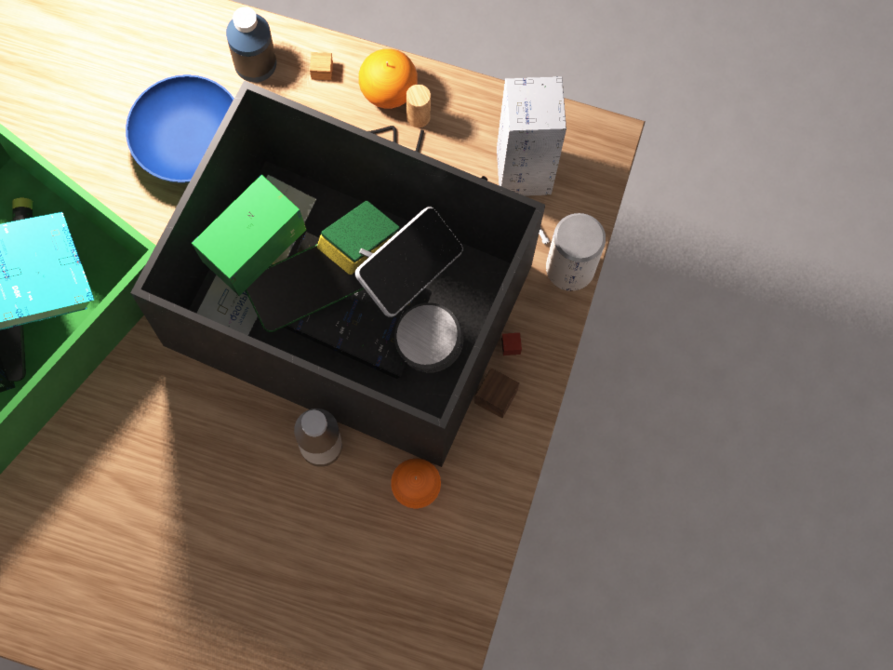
Input: Determine the distance from the box near (530, 134) to the cube near (497, 393). (Unit: meters) Reply in plain English.
Output: That's roughly 0.33 m.
Input: What distance separates the phone near (299, 288) from the camera? (Unit: meters) Reply in plain English.
Output: Depth: 1.76 m.
Input: How far from the camera would you say the spot at pixel (110, 215) is? (Unit: meters) Reply in plain English.
Output: It's roughly 1.78 m from the lens.
Input: From the viewpoint of this shot, is the spot at pixel (308, 183) under 1 m away? Yes or no?
Output: No
Input: Looking at this photo, what's the depth of the bowl near (176, 125)? (Unit: meters) Reply in plain English.
Output: It's 1.94 m away.
